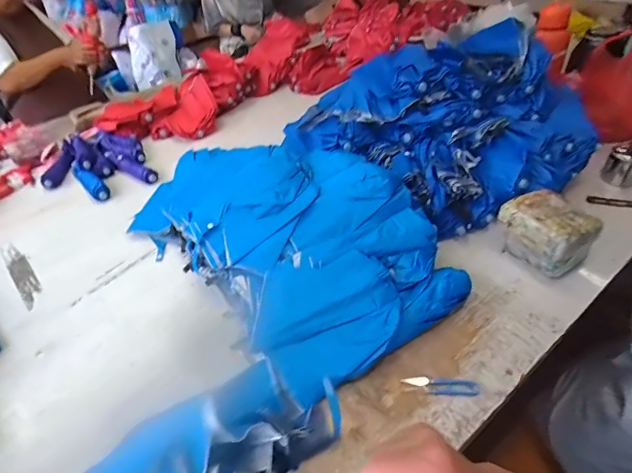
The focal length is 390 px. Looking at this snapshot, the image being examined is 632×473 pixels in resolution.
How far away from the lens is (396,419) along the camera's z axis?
0.620 m

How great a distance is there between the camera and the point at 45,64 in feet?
5.582

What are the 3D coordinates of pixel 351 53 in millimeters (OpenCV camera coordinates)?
(154, -787, 1670)

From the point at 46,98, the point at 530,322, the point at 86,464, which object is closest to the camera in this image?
the point at 86,464

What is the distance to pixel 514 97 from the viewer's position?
3.307 feet

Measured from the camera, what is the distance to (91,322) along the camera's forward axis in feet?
2.726

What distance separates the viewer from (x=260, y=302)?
721 mm

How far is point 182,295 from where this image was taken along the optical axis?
2.777 feet

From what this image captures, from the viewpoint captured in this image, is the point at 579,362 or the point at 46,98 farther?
the point at 46,98

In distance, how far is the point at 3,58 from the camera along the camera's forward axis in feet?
5.313

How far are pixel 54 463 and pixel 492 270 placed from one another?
0.867 m

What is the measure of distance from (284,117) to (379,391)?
1303 mm

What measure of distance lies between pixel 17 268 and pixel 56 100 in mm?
1173

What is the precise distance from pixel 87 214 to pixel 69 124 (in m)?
0.794

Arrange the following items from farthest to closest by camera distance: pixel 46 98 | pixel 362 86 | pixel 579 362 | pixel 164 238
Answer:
pixel 46 98 → pixel 579 362 → pixel 362 86 → pixel 164 238

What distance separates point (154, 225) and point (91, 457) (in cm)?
56.1

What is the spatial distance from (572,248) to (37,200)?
57.39 inches

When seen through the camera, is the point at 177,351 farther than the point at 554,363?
No

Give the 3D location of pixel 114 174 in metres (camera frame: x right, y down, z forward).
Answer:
(-0.670, -0.207, 1.291)

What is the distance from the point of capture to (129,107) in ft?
5.066

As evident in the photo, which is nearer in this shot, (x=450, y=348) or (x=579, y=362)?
(x=450, y=348)

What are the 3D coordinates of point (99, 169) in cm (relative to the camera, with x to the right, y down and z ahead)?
(-72.1, -22.2, 129.2)

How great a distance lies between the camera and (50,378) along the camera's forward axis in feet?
2.419
